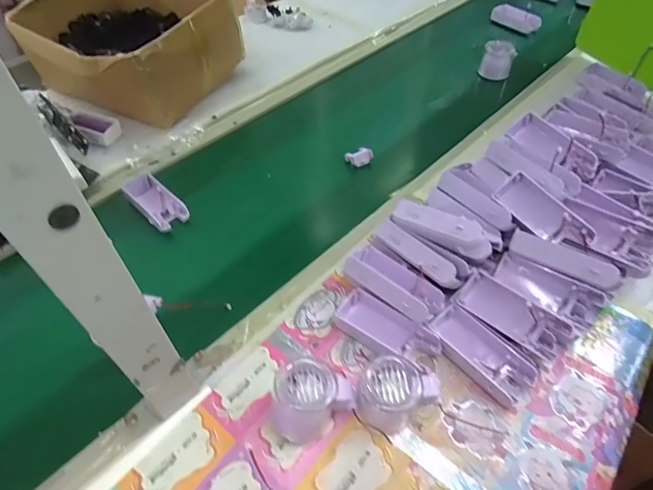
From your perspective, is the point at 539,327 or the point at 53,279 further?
the point at 539,327

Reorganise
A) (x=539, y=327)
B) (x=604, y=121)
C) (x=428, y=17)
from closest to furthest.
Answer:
1. (x=539, y=327)
2. (x=604, y=121)
3. (x=428, y=17)

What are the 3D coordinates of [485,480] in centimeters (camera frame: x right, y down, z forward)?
(14.2, 21.0, 38.9)

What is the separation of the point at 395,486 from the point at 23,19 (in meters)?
0.93

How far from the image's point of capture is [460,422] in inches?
16.54

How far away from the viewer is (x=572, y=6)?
42.32 inches

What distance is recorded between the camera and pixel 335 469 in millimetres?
393

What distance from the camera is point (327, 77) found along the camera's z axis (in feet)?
2.86

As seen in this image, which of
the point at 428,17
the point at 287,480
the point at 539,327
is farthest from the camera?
the point at 428,17

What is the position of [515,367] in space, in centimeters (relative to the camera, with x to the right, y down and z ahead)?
(19.1, 12.4, 44.2)

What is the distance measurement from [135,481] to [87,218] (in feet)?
0.85

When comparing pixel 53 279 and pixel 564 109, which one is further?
pixel 564 109

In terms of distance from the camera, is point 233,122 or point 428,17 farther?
point 428,17

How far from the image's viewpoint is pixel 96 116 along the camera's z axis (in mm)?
695

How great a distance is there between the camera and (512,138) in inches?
21.77

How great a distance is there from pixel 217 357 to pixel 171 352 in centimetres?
10.3

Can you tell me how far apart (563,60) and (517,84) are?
0.359 ft

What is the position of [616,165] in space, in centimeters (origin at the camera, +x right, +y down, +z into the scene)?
(38.3, -10.5, 57.5)

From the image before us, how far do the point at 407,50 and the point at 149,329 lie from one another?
4.501 ft

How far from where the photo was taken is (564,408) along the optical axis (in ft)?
1.40

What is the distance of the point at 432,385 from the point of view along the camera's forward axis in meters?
0.41

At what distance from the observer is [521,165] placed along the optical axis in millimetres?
508

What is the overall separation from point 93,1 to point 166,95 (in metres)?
0.33
